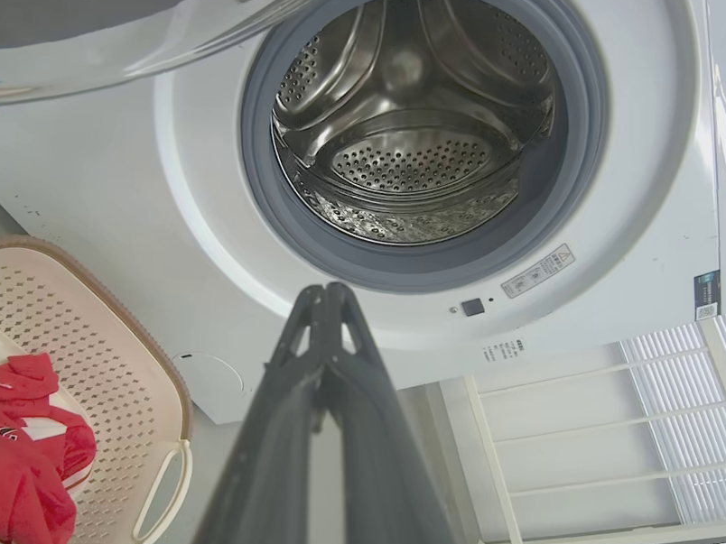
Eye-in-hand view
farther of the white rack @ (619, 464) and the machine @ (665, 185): the white rack
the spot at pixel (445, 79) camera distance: 758 mm
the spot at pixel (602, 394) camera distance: 1664 mm
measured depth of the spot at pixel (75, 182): 463 mm
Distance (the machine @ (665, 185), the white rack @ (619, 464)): 1511 mm
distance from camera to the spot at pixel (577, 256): 493 mm
